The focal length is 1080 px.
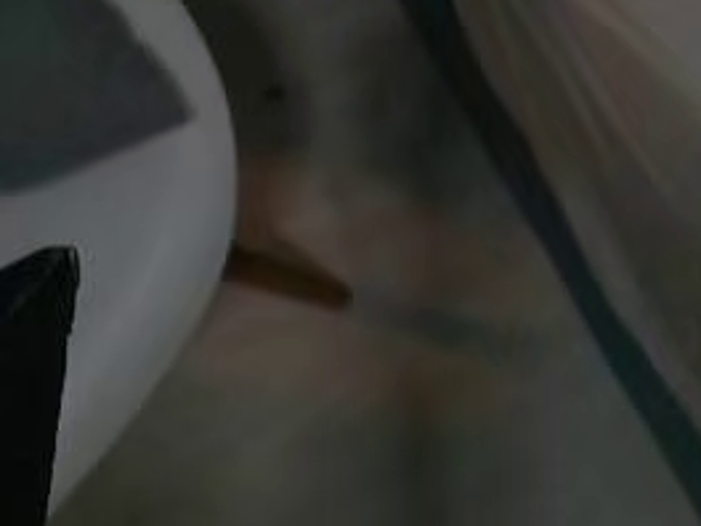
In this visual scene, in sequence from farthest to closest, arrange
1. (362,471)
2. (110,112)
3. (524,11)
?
(362,471), (524,11), (110,112)

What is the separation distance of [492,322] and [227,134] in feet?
1.486

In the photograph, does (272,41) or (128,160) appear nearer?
(128,160)

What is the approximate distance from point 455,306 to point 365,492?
0.164 meters

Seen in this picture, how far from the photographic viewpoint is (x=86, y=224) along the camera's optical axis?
1.494 ft

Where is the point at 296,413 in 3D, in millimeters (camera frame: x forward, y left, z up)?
(883, 46, -119)

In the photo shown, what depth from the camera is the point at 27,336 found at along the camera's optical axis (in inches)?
3.72

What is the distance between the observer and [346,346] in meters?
0.883

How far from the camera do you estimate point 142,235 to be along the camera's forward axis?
0.455 meters

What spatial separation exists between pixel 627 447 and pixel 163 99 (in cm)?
54.9

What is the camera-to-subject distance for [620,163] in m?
0.470

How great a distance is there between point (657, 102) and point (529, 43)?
4.09 inches

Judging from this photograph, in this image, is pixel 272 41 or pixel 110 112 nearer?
pixel 110 112

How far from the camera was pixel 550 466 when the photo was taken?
33.72 inches

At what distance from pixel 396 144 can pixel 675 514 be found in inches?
14.24

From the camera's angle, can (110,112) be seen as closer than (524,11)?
Yes

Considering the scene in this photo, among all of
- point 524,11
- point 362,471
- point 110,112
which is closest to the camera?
point 110,112

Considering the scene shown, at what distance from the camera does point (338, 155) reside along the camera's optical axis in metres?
0.914

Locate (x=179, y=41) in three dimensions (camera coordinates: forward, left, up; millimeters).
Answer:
(448, 74, 96)

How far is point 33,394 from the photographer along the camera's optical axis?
0.312 feet

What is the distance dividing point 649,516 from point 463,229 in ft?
0.853

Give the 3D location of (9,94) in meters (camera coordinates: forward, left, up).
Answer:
(0.405, 0.134, 0.066)

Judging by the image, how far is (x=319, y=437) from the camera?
87.9 cm
